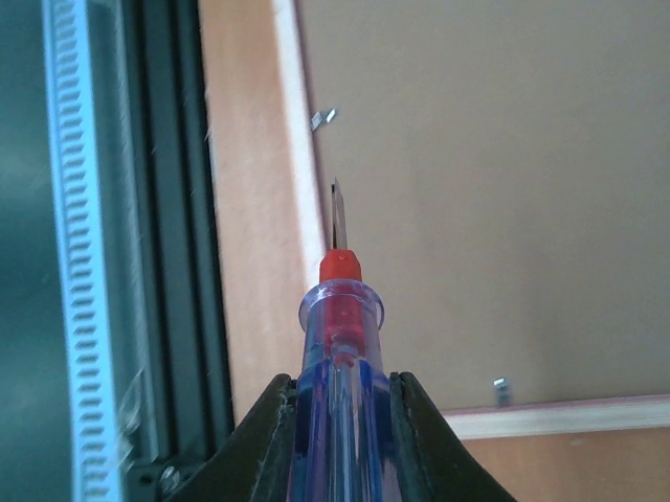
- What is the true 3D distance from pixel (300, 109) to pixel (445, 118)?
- Approx. 0.102 m.
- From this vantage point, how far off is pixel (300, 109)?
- Approx. 0.294 m.
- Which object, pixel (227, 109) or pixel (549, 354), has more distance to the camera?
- Pixel (227, 109).
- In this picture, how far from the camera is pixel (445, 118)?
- Approx. 0.278 m.
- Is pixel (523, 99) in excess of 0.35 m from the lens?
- Nope.
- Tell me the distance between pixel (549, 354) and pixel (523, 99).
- Approx. 0.167 m.
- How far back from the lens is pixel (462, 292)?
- Approx. 0.271 m.
